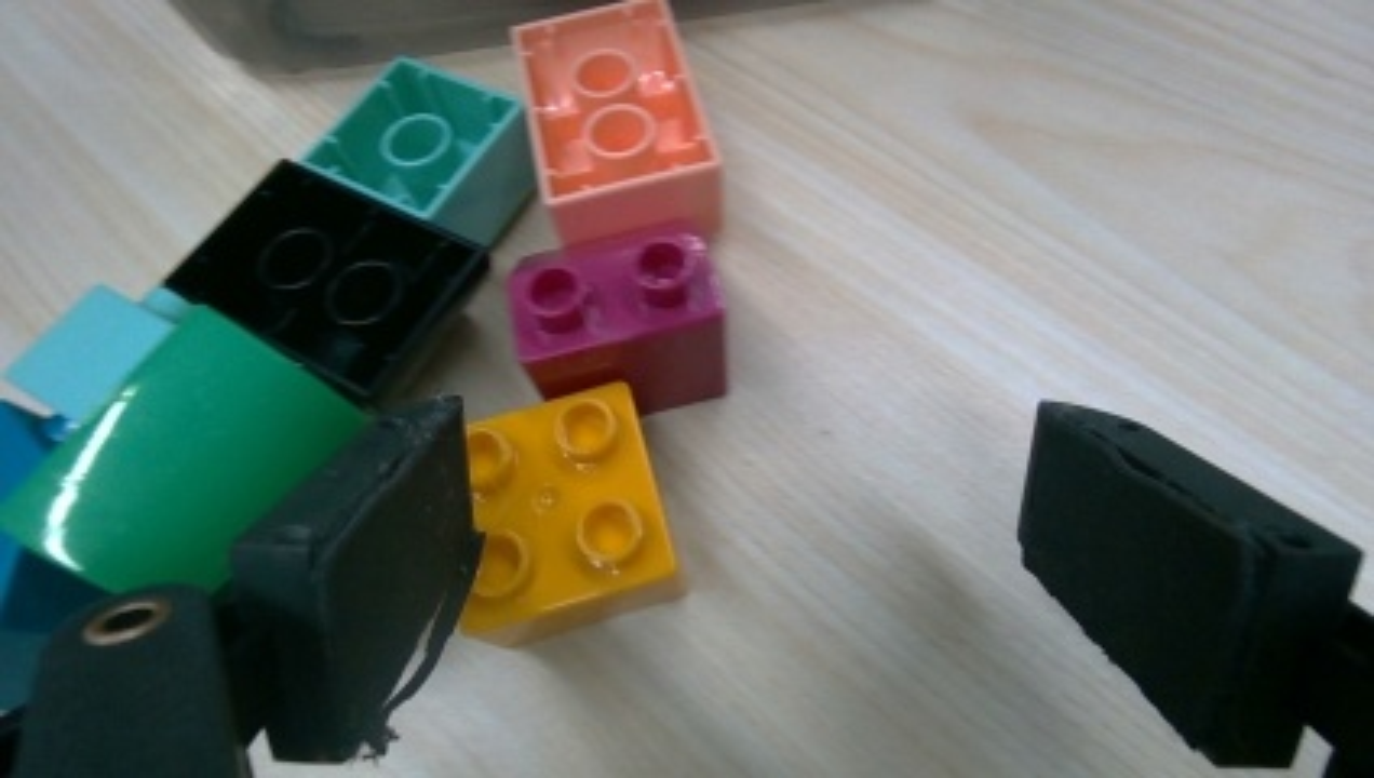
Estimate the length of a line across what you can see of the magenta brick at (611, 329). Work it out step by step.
True size ≈ 3.1 cm
Endpoints: (516, 347), (723, 308)
Size in the image = √((723 − 516)² + (347 − 308)²) = 211 px
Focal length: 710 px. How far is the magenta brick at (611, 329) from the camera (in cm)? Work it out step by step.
Depth = focal length × true size / size in the image = 710 × 3.1 / 211 = 10.4 cm
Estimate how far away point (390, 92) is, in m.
0.141
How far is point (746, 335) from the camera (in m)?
0.136
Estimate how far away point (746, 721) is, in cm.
10.7
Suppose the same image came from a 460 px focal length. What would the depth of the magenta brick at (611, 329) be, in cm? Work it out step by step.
Depth = focal length × true size / size in the image = 460 × 3.1 / 211 = 6.8 cm
